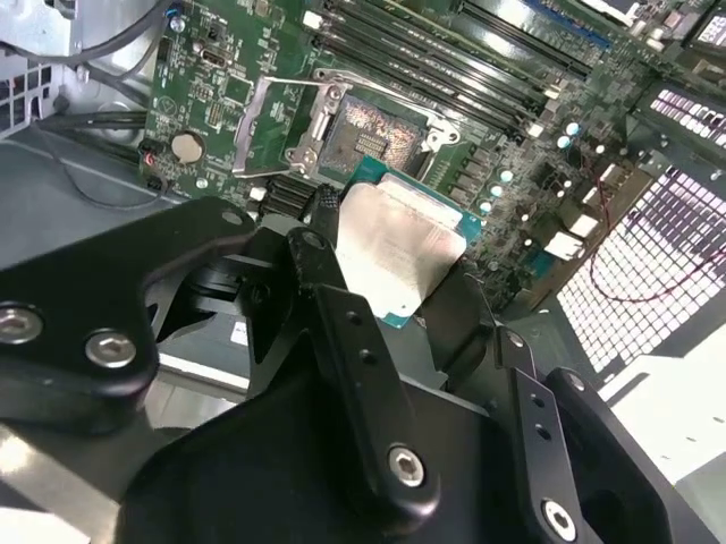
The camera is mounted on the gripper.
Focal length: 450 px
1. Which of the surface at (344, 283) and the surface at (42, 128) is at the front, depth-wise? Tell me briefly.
the surface at (344, 283)
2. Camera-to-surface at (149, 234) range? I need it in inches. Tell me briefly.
Maybe 3.3 inches.
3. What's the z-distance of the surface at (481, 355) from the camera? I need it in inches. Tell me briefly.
Looks like 4.6 inches.
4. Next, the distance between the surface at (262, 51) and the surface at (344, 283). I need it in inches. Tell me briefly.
~8.8 inches
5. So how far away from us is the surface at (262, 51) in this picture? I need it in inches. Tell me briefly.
10.6 inches or so.
